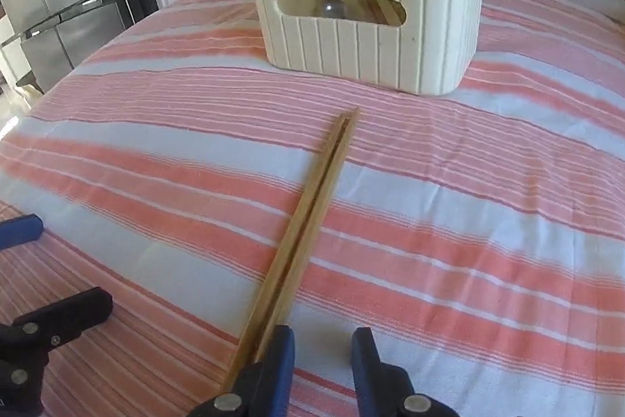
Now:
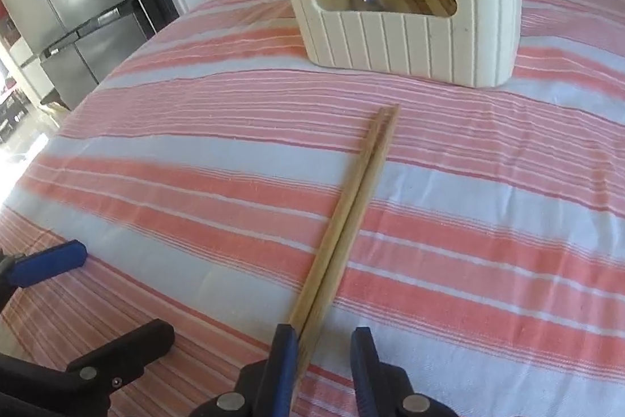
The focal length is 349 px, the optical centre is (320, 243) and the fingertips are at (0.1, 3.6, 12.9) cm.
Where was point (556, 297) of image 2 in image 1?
[473, 290]
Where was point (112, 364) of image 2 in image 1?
[51, 323]
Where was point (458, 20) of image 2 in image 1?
[406, 29]
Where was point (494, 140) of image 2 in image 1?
[429, 143]
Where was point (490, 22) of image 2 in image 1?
[437, 34]
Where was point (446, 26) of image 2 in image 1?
[395, 35]
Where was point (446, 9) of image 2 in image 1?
[400, 20]
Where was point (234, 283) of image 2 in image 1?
[171, 260]
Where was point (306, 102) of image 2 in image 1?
[258, 99]
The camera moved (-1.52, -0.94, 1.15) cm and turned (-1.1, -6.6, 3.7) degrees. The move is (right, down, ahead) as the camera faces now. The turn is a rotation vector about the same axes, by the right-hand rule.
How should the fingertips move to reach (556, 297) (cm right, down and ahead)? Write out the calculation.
In image 1: (473, 290)
Lens distortion: too large to triangulate
Estimated depth ≈ 11.5 cm
Right of the camera ≈ 9.5 cm
Down from the camera ≈ 2.2 cm
From the fingertips = (right, down, depth) − fingertips = (9.5, 2.2, 11.5) − (0.1, 3.6, 12.9) = (9.4, -1.4, -1.4) cm
Is that point where the fingertips would close? no
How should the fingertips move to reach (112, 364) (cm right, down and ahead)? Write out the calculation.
In image 1: (51, 323)
Lens distortion: noticeable, but triangulation still works here
With the camera's turn undone = (51, 323) rotated by (1.1, 6.6, -3.7) degrees = (116, 325)
Shift in y = 325 − 364 = -39 px
Pixels from centre = 325 − 243 = 82 px
Depth = (focal length × move down − pixels from centre × move ahead) ÷ shift = (349 × (-0.94) − 82 × 1.15) ÷ (-39) = (-328.06 − 94.3) ÷ (-39) = -422.36 ÷ (-39) = 10.8 cm
Right of the camera ≈ -7.8 cm
Down from the camera ≈ 4.5 cm
From the fingertips = (right, down, depth) − fingertips = (-7.8, 4.5, 10.8) − (0.1, 3.6, 12.9) = (-7.9, 0.9, -2.1) cm
Is that point where the fingertips would close? no
